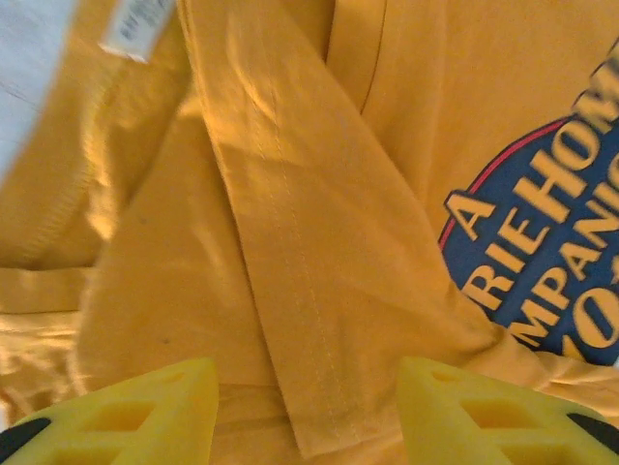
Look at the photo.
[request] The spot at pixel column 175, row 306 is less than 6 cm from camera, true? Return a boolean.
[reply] False
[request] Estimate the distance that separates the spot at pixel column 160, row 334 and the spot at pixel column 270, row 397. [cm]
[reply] Somewhere around 5.2 cm.
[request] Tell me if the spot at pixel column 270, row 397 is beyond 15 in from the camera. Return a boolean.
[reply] False
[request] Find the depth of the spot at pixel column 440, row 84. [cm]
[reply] I'd say 14.8 cm.
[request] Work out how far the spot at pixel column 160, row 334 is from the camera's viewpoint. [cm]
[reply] That's 14.2 cm.
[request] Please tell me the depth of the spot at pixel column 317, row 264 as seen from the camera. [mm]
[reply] About 149 mm.
